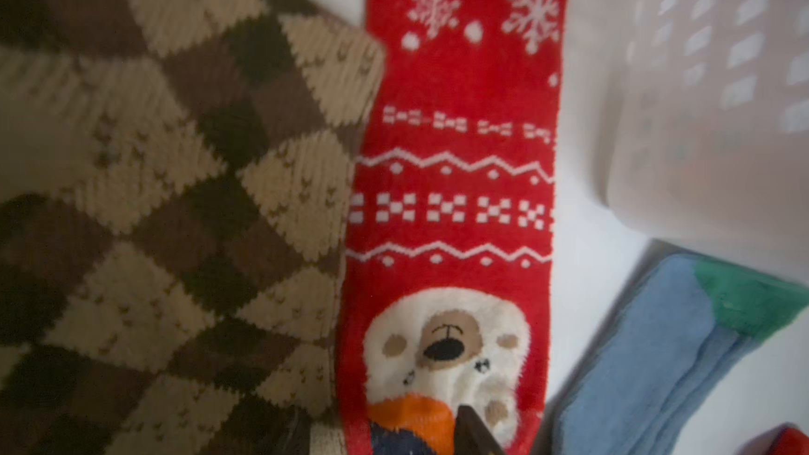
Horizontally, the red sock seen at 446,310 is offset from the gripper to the right.
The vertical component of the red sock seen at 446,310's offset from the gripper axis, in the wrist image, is 1 in up.
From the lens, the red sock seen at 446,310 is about 4 in away.
